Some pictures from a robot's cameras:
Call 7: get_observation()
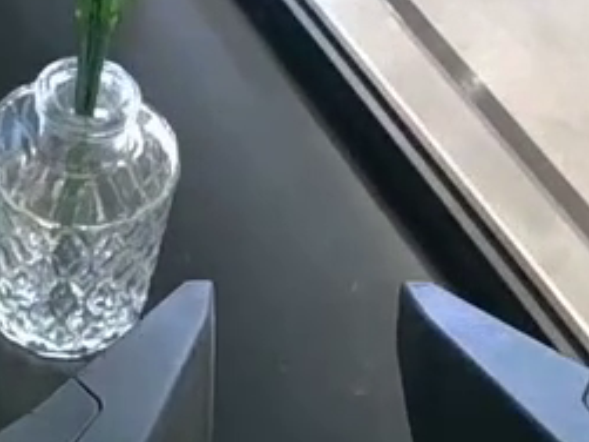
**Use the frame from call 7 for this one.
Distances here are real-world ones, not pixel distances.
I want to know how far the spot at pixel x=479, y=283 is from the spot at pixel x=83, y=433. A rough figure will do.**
301 mm

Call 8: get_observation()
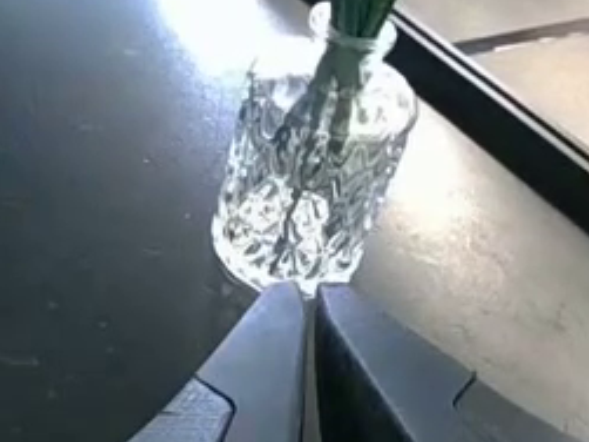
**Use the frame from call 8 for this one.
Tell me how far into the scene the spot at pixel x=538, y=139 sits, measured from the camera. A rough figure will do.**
407 mm

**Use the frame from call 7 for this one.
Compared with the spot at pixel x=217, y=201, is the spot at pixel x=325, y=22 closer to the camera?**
No

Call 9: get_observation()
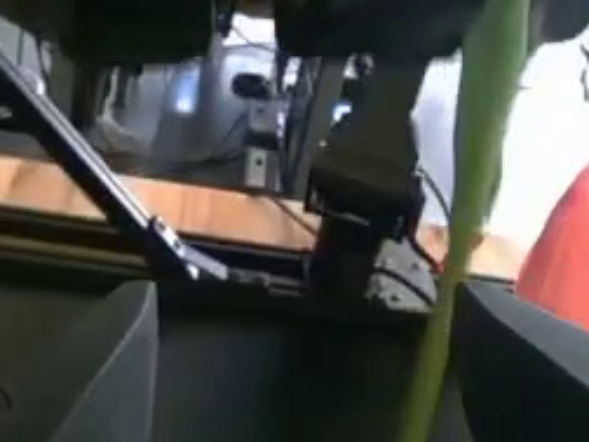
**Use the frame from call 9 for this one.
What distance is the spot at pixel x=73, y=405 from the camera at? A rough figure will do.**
68 mm

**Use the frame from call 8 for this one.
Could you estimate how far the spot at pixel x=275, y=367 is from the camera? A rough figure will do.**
77 mm

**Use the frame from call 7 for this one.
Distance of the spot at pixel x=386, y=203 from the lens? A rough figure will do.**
370 mm

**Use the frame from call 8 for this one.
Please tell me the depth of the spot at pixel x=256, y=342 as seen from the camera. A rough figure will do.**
84 mm

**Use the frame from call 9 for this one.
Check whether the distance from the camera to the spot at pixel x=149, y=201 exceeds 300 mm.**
Yes

